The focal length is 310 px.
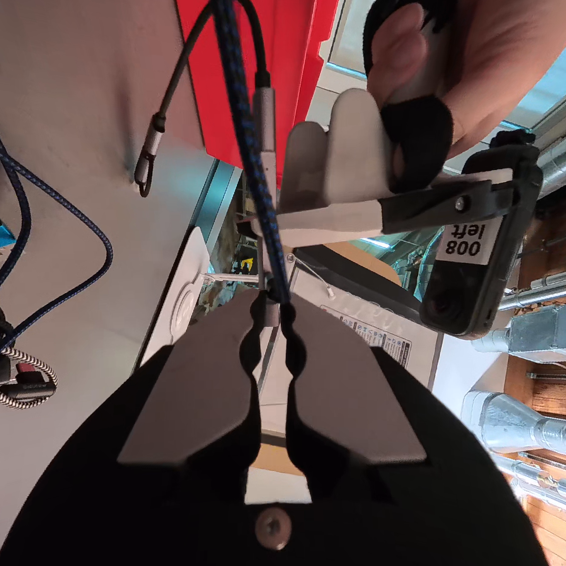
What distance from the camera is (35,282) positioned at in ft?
0.577

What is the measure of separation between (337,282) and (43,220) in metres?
0.364

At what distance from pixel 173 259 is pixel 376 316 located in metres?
0.310

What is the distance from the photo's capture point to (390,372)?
84 mm

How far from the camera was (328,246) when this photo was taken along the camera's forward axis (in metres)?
0.469

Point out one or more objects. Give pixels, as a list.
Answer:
- dark blue braided cable (248, 121)

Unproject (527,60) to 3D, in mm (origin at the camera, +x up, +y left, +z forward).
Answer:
(87, -97, 135)

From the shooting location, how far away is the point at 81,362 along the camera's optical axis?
0.798 feet

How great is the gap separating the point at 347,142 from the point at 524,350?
111.00 inches

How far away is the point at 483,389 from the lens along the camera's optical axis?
2792 millimetres

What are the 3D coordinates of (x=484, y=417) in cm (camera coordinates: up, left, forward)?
(-109.6, -161.7, 243.1)

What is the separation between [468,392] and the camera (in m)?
2.762

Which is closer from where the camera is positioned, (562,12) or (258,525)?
(258,525)

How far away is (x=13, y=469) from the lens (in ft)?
0.636

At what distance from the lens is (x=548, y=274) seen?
124.77 inches

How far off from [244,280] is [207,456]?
0.422 m

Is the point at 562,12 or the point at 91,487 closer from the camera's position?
the point at 91,487
